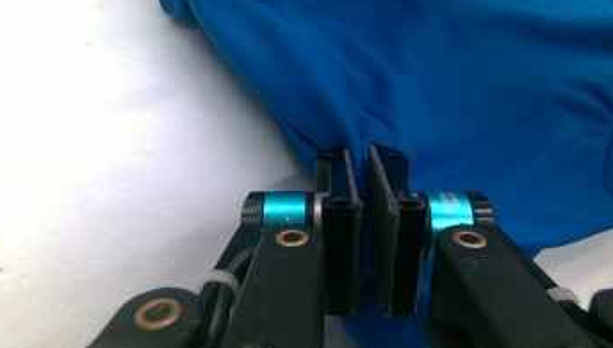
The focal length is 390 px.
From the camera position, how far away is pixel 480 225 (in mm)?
78

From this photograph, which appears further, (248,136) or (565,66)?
(565,66)

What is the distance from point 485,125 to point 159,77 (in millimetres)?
125

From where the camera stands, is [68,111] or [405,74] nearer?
[68,111]

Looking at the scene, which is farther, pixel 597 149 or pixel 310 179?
pixel 597 149

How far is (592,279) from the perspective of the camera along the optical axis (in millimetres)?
154

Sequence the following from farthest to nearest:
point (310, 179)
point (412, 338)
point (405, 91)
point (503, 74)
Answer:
point (503, 74) > point (405, 91) > point (310, 179) > point (412, 338)

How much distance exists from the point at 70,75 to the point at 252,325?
10.6 cm

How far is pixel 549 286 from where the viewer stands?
0.202 ft

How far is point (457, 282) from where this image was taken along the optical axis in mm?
64

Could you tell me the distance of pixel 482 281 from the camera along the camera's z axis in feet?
0.200

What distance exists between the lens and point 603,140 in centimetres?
18.0

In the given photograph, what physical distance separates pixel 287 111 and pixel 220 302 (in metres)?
0.063

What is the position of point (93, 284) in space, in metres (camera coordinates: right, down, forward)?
(-0.051, 0.027, 0.095)

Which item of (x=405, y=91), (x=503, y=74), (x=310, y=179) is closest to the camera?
(x=310, y=179)

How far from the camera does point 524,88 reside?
172 mm

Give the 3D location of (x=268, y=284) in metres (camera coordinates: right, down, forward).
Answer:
(-0.006, 0.017, 0.061)

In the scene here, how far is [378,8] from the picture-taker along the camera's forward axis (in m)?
0.161

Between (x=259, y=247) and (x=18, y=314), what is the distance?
6.1 cm

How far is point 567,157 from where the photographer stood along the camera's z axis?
0.544 feet

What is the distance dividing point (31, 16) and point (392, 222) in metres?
0.130

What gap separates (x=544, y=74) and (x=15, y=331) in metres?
0.218

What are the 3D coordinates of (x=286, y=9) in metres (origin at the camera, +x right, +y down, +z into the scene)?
(-0.007, -0.059, 0.139)
